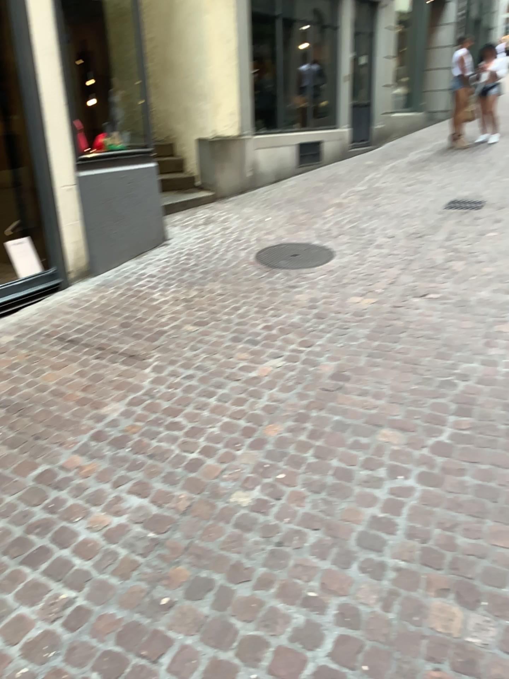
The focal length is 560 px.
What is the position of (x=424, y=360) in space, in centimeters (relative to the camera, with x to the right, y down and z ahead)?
(96, 16, 315)

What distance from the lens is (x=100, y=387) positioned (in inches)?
123

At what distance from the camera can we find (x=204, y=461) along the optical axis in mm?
2494

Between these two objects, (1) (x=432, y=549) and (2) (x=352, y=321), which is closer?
(1) (x=432, y=549)

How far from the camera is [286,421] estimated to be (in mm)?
2723

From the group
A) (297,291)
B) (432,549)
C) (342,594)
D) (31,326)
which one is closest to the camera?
(342,594)

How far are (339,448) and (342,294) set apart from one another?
1.86m

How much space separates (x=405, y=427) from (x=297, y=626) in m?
1.15

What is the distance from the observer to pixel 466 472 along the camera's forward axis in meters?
2.27

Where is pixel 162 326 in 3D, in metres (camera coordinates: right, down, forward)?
(-0.63, -0.04, 3.84)

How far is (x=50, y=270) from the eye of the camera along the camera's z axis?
4609 millimetres

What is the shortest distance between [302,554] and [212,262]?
11.0 ft

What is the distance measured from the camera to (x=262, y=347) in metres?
3.45

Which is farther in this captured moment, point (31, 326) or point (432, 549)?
point (31, 326)

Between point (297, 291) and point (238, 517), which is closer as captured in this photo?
point (238, 517)

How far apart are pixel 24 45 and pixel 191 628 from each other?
4.13 m

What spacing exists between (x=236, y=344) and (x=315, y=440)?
1.10 meters

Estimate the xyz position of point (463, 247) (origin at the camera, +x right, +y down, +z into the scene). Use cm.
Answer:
(184, -75, 491)

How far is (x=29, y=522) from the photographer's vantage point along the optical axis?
2.21 meters

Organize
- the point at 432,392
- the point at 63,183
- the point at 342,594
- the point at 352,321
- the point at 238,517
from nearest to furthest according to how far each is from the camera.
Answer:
the point at 342,594, the point at 238,517, the point at 432,392, the point at 352,321, the point at 63,183

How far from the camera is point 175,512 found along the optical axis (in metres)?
2.21

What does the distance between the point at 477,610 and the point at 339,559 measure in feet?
1.47

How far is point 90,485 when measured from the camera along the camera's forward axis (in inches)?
93.9
